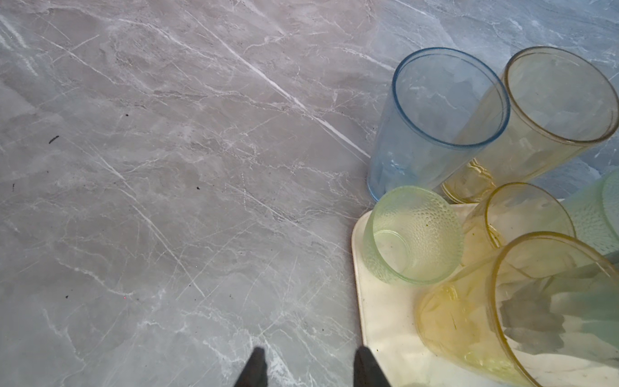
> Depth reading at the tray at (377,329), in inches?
11.1in
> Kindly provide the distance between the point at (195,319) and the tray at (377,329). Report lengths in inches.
6.6in
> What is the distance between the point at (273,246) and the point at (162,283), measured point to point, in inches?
4.3in
